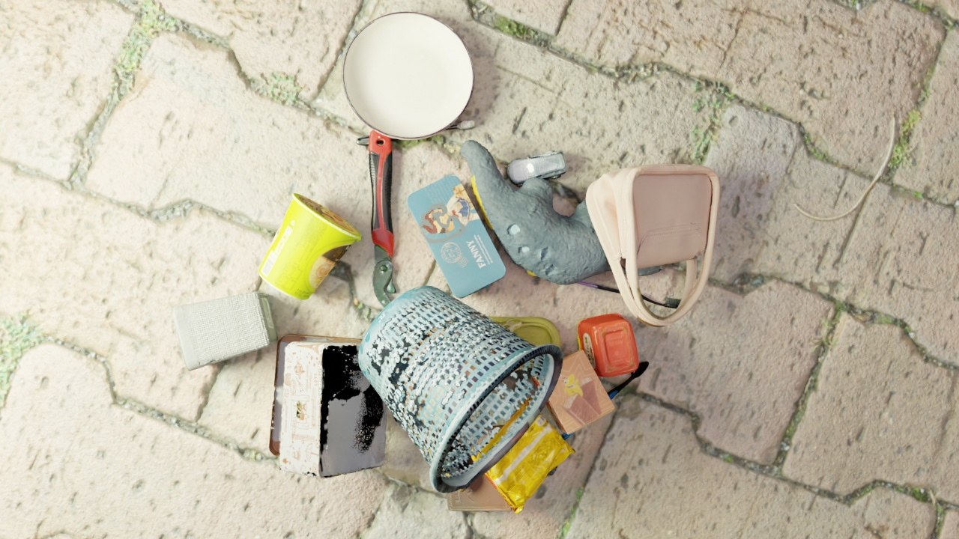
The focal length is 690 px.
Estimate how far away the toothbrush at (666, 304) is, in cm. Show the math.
Opposite edges: (577, 283), (680, 302)
Real size across the view ~ 15.9 cm
Apparent size = sqrt((680 - 577)**2 + (302 - 283)**2) = 105 px
Depth = focal length * real size / apparent size = 690 * 15.9 / 105 = 104.5 cm
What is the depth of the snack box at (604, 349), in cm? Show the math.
Opposite edges: (609, 313), (609, 377)
Real size across the view ~ 9.4 cm
Apparent size = 377 - 313 = 64 px
Depth = focal length * real size / apparent size = 690 * 9.4 / 64 = 101.3 cm
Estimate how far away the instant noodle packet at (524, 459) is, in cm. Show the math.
Opposite edges: (561, 433), (501, 497)
Real size across the view ~ 12.3 cm
Apparent size = sqrt((561 - 501)**2 + (497 - 433)**2) = 88 px
Depth = focal length * real size / apparent size = 690 * 12.3 / 88 = 96.4 cm
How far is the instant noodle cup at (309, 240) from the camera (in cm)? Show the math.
Opposite edges: (330, 210), (281, 291)
Real size across the view ~ 13.3 cm
Apparent size = sqrt((330 - 281)**2 + (291 - 210)**2) = 95 px
Depth = focal length * real size / apparent size = 690 * 13.3 / 95 = 96.6 cm
